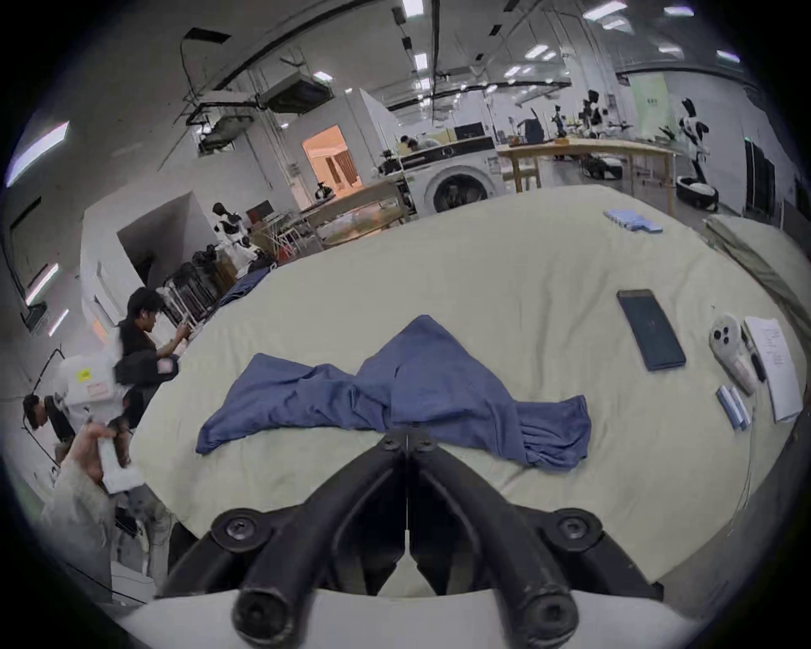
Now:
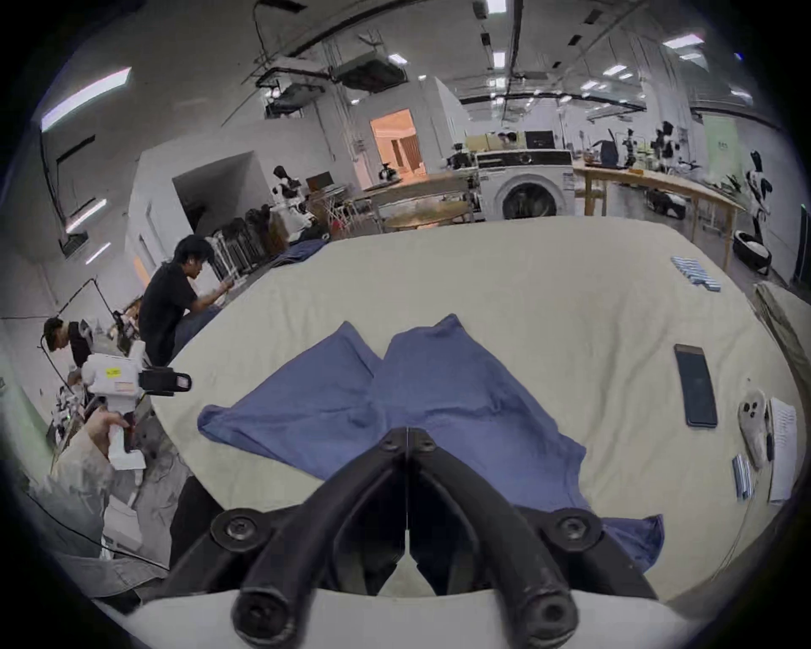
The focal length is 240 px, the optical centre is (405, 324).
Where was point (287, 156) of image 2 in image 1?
[225, 192]
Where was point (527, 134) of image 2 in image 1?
[457, 130]
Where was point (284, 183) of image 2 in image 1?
[224, 219]
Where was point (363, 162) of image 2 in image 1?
[300, 185]
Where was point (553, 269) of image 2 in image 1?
[478, 250]
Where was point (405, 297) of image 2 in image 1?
[338, 308]
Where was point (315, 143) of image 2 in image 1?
[251, 174]
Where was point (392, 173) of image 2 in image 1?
[328, 191]
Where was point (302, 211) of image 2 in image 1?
[246, 244]
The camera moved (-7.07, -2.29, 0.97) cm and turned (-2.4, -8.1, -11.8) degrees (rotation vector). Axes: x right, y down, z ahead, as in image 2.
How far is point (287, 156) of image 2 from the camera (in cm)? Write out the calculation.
Same point in image 1: (225, 192)
Lens distortion: too large to triangulate
Estimated depth ≈ 420.3 cm
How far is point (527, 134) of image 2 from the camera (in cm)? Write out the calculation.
Same point in image 1: (457, 130)
Lens distortion: too large to triangulate
Estimated depth ≈ 503.4 cm
